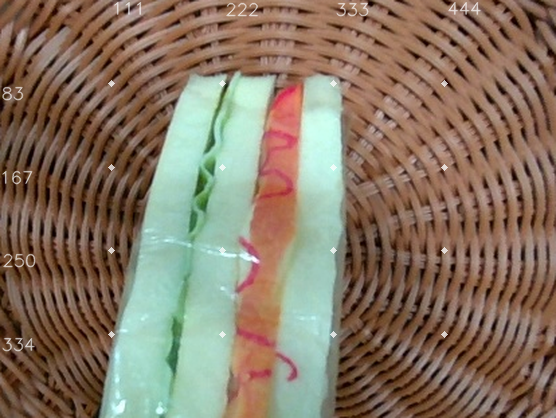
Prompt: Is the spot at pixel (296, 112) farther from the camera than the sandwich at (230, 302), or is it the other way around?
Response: The spot at pixel (296, 112).

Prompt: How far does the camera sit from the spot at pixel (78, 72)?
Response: Approximately 18.2cm.

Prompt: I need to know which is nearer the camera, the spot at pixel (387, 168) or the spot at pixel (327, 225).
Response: The spot at pixel (327, 225).

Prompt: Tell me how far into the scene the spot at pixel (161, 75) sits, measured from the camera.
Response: Approximately 18.3cm.

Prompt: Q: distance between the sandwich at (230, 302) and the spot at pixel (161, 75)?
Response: Approximately 9.7cm.

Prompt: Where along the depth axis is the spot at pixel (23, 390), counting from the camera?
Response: Approximately 20.0cm.

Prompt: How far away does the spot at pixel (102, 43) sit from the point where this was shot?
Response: Approximately 18.0cm.

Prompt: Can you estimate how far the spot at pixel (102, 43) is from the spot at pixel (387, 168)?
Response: Approximately 10.7cm.

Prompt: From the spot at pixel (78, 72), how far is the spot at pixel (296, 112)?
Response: Approximately 8.2cm.

